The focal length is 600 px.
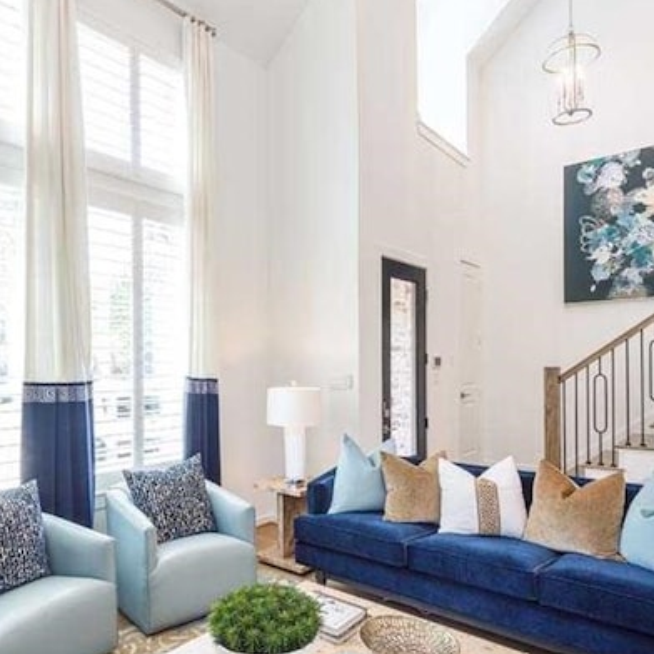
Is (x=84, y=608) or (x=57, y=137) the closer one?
(x=84, y=608)

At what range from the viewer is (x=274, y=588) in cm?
197

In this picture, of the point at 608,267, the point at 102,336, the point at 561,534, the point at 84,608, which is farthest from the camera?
the point at 608,267

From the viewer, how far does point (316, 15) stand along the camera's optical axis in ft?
17.3

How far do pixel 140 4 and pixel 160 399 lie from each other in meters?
2.81

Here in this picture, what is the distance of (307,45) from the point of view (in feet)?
17.5

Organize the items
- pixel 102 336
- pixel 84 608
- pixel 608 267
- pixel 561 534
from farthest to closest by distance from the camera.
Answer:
pixel 608 267 > pixel 102 336 > pixel 561 534 > pixel 84 608

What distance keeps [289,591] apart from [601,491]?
1.82m

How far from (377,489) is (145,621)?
159cm

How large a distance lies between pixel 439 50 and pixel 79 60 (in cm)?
444

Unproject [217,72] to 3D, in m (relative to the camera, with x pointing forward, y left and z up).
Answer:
(5.08, 0.92, 2.05)

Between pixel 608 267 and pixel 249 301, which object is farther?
pixel 608 267

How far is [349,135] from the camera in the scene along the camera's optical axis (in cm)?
500

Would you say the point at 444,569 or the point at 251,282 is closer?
the point at 444,569

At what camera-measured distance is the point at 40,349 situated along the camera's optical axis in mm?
3296

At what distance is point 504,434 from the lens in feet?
22.9

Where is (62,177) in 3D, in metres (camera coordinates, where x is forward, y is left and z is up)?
(3.52, 1.58, 0.88)

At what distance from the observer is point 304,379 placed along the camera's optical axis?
5174mm

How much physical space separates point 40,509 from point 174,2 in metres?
3.74

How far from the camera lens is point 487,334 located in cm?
716

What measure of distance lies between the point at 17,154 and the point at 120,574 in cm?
251

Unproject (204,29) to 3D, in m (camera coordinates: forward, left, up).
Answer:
(4.81, 0.97, 2.26)

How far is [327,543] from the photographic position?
3.55 metres
